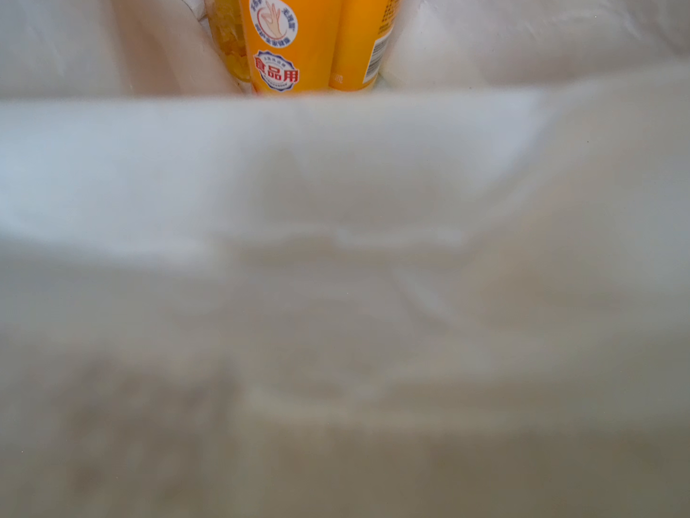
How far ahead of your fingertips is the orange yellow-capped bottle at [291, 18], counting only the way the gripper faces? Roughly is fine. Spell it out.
Eleven centimetres

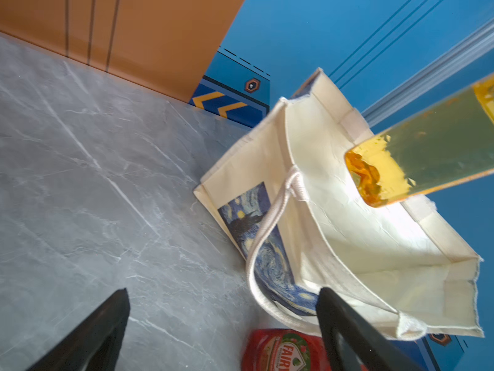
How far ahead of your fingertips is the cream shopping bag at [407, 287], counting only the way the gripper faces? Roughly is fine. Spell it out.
Fifteen centimetres

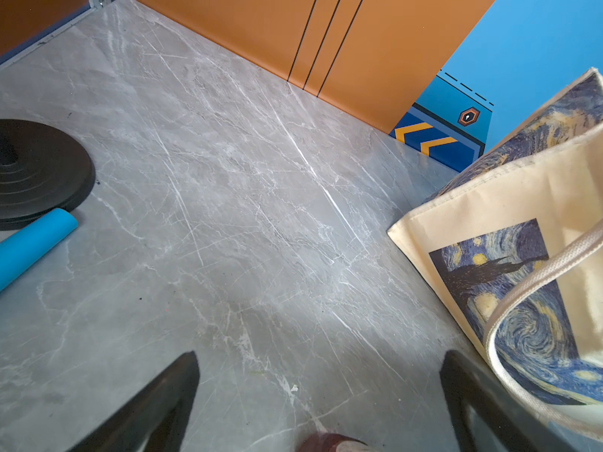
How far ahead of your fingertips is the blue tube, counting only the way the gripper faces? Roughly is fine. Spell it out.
Thirteen centimetres

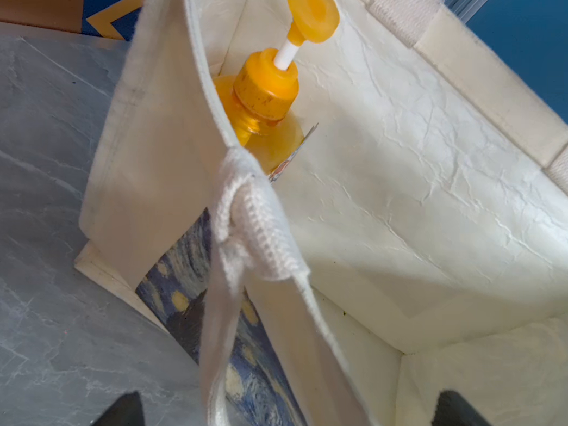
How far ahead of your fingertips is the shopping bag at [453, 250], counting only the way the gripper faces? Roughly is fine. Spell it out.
Twenty centimetres

